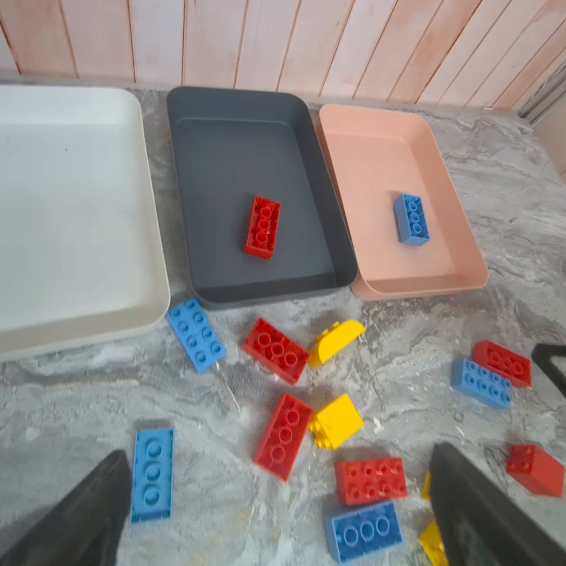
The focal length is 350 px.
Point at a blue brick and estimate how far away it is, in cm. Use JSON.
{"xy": [189, 322], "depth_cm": 33.8}
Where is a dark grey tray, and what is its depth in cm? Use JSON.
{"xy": [247, 149], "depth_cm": 46.5}
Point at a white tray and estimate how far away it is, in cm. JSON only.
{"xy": [44, 268], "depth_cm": 33.9}
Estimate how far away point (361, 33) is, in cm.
51.2
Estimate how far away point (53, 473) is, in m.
0.28
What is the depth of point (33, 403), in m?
0.29
